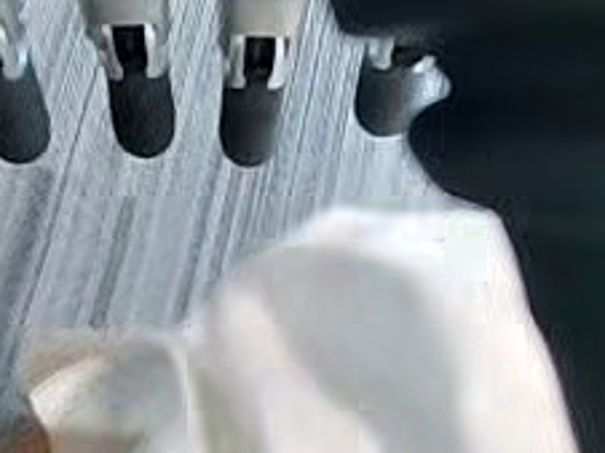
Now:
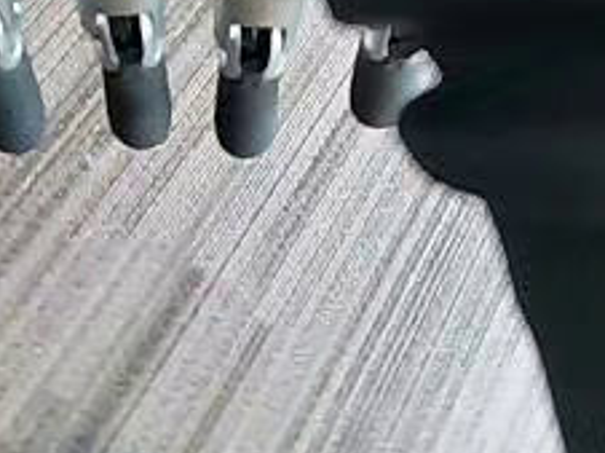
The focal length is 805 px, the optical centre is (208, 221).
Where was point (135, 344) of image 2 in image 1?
[8, 252]
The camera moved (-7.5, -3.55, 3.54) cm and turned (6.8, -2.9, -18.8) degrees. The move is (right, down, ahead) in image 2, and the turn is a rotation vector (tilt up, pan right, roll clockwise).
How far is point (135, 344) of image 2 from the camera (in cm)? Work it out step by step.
In image 1: (8, 252)
Lens distortion: small
Without the rotation = (8, 252) rotated by (-6.8, 2.9, 18.8) degrees = (34, 286)
Disparity in x = 34 − 135 = -101 px
Pixels from centre = 34 − 208 = -174 px
Depth = (focal length × move right − pixels from centre × move ahead) ÷ disparity = (805 × (-7.5) − (-174) × 3.54) ÷ (-101) = (-6037.5 − (-615.96)) ÷ (-101) = -5421.54 ÷ (-101) = 53.7 cm
